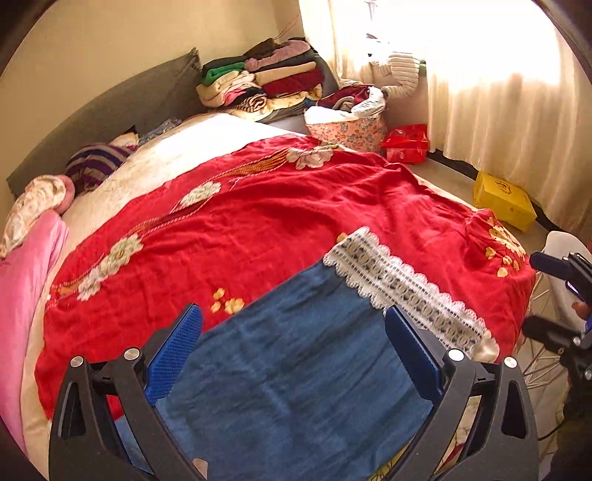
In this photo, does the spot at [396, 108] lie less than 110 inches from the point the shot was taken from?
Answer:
Yes.
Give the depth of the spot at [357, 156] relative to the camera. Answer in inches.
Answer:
16.9 inches.
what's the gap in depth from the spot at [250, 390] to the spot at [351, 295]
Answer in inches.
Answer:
2.3 inches.
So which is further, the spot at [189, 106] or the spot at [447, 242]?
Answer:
The spot at [189, 106].
